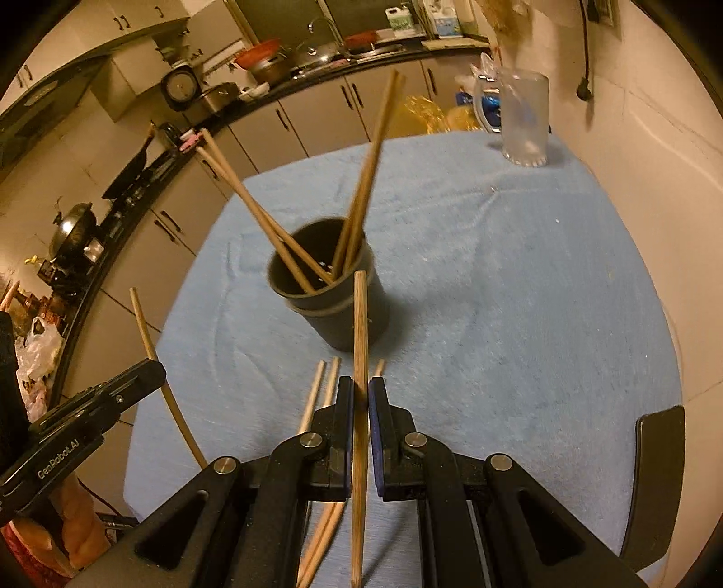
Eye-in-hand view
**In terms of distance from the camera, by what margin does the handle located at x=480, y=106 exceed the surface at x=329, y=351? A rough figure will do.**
about 4 cm

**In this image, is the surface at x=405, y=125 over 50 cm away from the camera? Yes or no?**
yes

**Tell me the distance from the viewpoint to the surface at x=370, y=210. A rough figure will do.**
about 36 cm

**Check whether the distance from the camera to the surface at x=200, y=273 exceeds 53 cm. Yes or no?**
no

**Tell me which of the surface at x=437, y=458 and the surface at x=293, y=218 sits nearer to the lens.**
the surface at x=437, y=458

